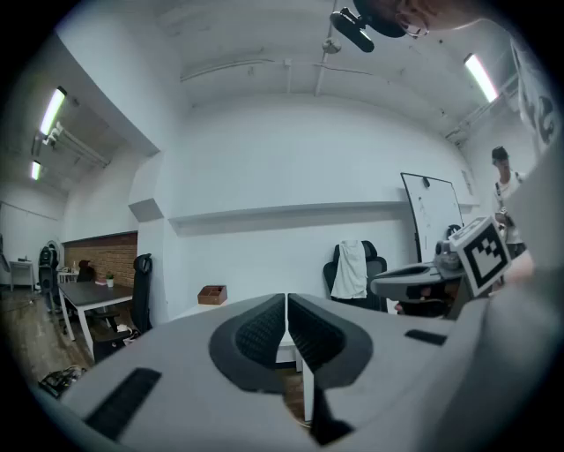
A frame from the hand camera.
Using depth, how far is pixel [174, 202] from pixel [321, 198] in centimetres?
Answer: around 129.6 centimetres
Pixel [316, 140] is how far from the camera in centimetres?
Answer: around 113.1 centimetres
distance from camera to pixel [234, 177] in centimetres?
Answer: around 105.5 centimetres
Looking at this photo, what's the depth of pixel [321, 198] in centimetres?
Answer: around 102.7 centimetres
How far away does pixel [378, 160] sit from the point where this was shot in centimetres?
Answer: around 110.8 centimetres
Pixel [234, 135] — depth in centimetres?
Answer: around 114.7 centimetres
